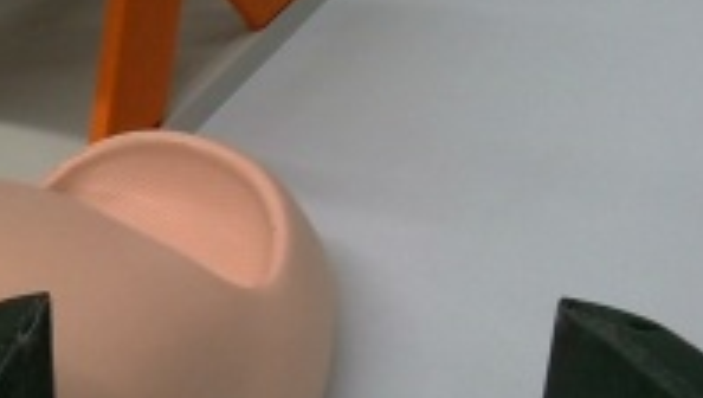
Which is nearest the camera out of pixel (381, 30) and pixel (679, 392)?
A. pixel (679, 392)
B. pixel (381, 30)
Answer: A. pixel (679, 392)
Let me know the depth of pixel (694, 197).
A. 23.8 centimeters
B. 5.7 centimeters
C. 11.7 centimeters
Answer: A. 23.8 centimeters
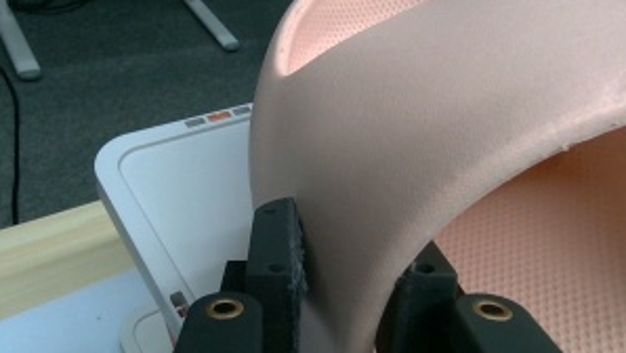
Which is nearest the camera out of pixel (70, 242) and pixel (528, 270)?
A. pixel (70, 242)
B. pixel (528, 270)
Answer: B. pixel (528, 270)
Let me know the depth of pixel (40, 1).
A. 56.0 centimeters
B. 99.4 centimeters
C. 31.5 centimeters
D. 176.6 centimeters
Answer: D. 176.6 centimeters
